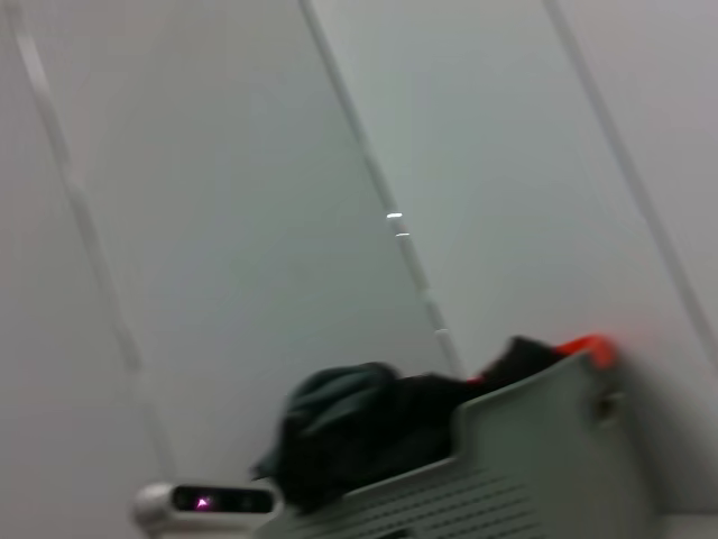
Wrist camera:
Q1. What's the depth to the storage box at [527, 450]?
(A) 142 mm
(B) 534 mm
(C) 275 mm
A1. (B)

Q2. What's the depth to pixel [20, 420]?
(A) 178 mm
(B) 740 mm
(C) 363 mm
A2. (B)

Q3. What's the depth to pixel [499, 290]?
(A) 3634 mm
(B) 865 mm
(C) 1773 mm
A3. (B)

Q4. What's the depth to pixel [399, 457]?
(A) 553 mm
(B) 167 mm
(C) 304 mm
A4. (A)

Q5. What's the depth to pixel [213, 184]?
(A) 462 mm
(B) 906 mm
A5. (B)

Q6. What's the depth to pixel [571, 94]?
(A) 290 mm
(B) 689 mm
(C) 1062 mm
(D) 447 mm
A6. (B)

